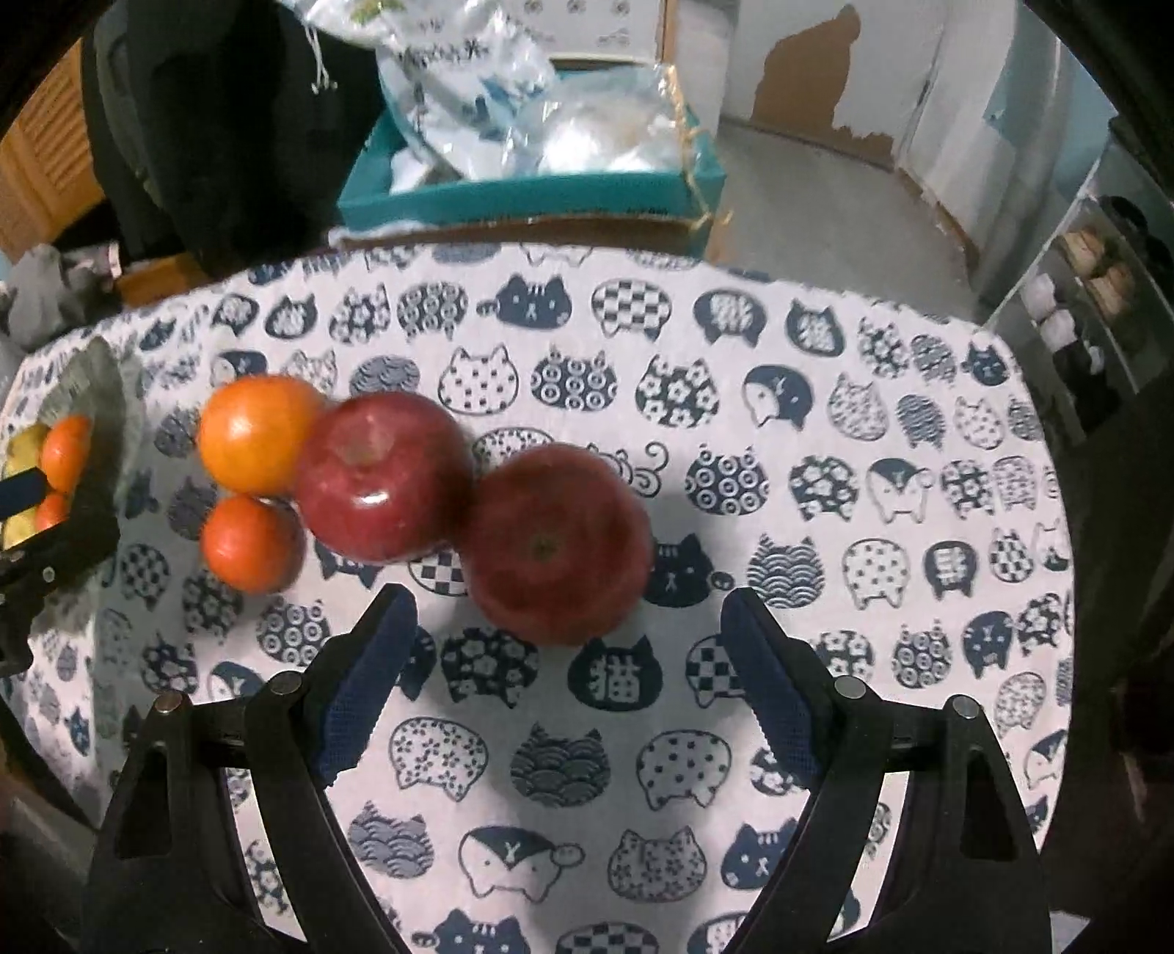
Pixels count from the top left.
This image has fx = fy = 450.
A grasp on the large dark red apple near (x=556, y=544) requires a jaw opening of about 63 millimeters.
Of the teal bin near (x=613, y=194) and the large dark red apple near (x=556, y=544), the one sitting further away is the teal bin.
